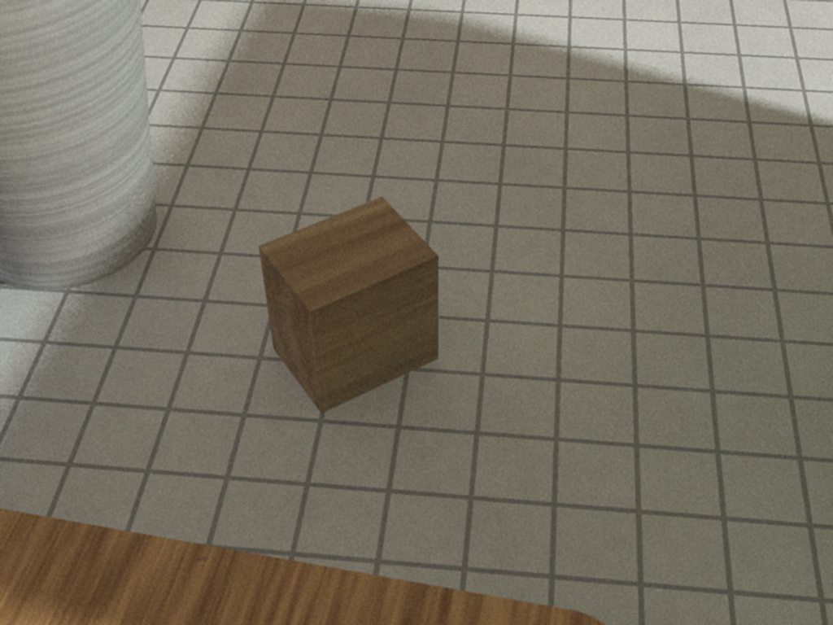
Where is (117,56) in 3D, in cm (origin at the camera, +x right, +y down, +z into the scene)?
(-7.2, -6.1, 28.1)

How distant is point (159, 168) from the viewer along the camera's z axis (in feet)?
1.172

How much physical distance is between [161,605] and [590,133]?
0.198 m

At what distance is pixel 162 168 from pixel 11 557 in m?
0.139

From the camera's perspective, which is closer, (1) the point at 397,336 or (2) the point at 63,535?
(2) the point at 63,535

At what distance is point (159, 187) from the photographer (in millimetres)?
351

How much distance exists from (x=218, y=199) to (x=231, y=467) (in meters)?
0.100

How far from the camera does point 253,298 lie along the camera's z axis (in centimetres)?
31.7

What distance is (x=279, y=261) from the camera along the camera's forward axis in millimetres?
275

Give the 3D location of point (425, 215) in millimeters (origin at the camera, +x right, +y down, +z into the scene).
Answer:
(2, -28, 341)

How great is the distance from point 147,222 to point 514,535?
139 millimetres

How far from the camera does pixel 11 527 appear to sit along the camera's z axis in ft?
0.871

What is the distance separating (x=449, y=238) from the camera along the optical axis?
1.093 ft

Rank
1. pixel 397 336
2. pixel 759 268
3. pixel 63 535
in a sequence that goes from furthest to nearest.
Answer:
pixel 759 268, pixel 397 336, pixel 63 535

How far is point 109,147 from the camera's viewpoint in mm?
295

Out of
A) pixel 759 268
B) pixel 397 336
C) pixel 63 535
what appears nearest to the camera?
pixel 63 535

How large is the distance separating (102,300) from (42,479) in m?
0.060

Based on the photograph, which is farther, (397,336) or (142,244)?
(142,244)

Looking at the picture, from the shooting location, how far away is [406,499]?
0.270 m

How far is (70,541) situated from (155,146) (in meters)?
0.145

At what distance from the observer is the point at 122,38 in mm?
280

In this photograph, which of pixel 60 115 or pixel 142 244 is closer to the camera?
pixel 60 115

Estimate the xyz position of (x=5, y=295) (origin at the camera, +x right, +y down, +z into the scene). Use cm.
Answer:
(-11.2, -0.5, 31.9)
